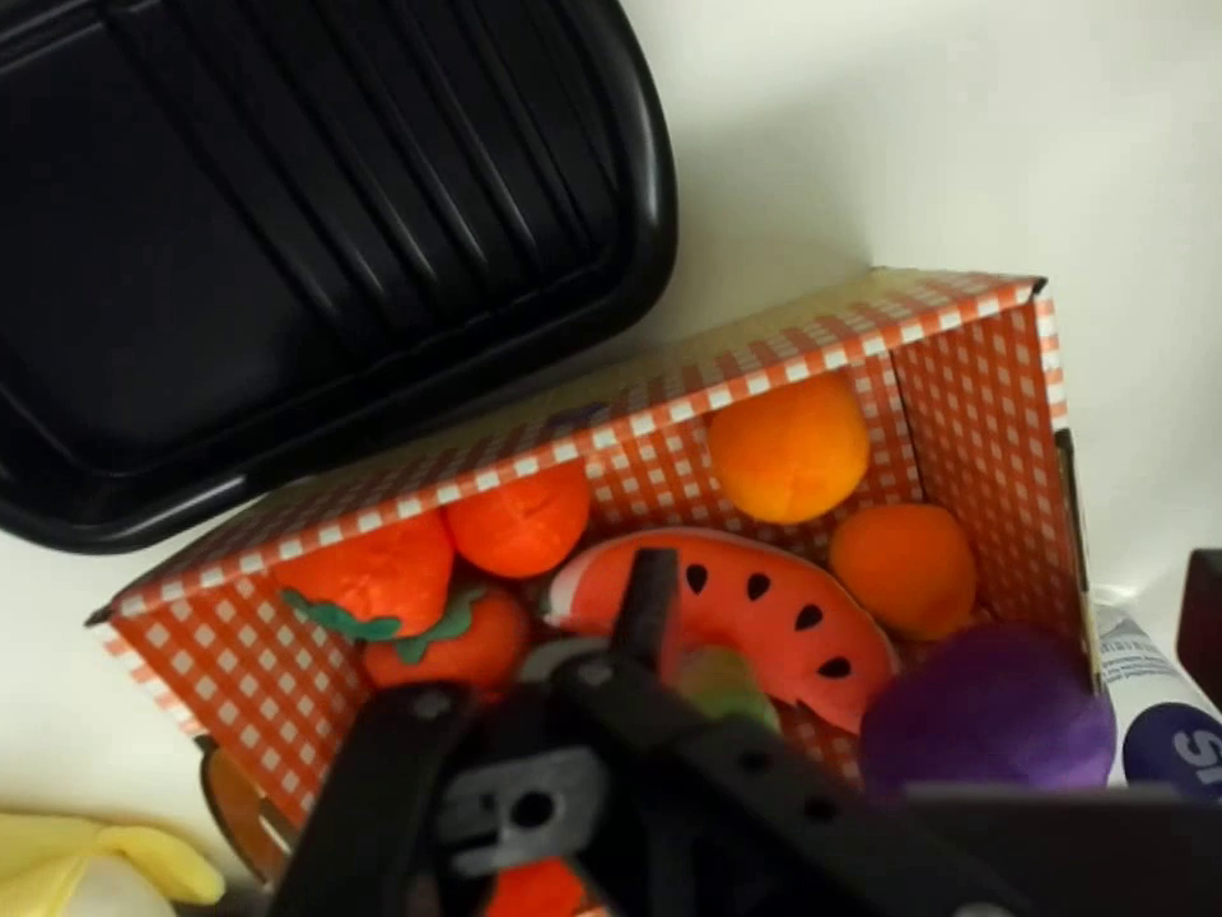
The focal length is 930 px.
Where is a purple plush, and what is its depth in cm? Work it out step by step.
Position in the image: (989, 717)
Endpoints: (865, 712), (1109, 703)
Size in pixels = sqrt((1109 - 865)^2 + (712 - 703)^2) = 244 px
Physical size ≈ 7.5 cm
Distance = focal length * physical size / size in pixels = 930 * 7.5 / 244 = 28.6 cm
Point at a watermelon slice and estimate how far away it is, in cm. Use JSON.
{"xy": [763, 606], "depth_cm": 33.7}
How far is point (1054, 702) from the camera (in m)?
0.278
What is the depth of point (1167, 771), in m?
0.349
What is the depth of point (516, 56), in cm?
28.4
